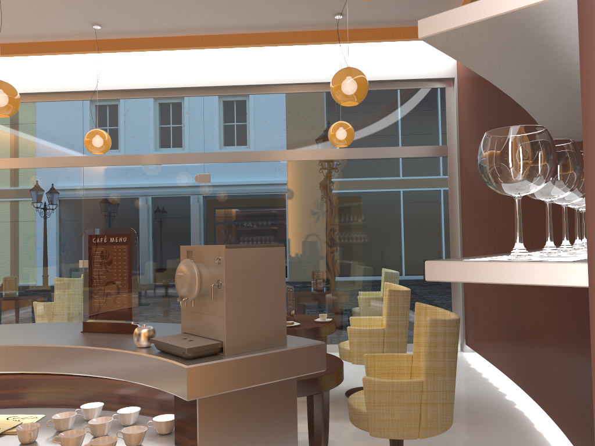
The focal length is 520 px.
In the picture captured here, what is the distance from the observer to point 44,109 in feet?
22.8

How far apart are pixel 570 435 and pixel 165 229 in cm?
512

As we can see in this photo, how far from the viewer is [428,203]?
6.65 meters

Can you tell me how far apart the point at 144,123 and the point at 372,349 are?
4.35 meters

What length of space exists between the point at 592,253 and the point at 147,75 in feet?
22.4

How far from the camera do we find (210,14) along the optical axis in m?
5.77

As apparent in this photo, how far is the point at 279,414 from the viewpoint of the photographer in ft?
5.70

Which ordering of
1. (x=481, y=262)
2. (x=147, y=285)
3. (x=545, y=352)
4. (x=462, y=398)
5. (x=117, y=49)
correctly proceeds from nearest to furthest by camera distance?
(x=481, y=262) < (x=545, y=352) < (x=462, y=398) < (x=117, y=49) < (x=147, y=285)

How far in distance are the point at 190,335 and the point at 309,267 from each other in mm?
5027

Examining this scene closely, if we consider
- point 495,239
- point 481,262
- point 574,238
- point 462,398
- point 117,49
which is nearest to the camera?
point 481,262

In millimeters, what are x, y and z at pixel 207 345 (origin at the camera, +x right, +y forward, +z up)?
(-272, 1553, -369)

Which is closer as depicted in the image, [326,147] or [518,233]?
[518,233]

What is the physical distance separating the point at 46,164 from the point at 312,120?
11.9ft

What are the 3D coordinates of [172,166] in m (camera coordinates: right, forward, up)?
(-1.66, 6.84, 0.74)

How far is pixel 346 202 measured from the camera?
6707 mm

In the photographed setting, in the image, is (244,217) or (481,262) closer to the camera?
(481,262)

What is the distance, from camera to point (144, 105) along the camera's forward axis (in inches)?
271

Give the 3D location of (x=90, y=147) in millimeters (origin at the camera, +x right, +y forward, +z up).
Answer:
(-2339, 5817, 856)

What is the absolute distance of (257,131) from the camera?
6.80 m

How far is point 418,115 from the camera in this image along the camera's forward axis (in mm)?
6699

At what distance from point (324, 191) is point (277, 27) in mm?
2091

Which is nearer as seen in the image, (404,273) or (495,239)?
(495,239)

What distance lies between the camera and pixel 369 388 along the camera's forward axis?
9.36 feet
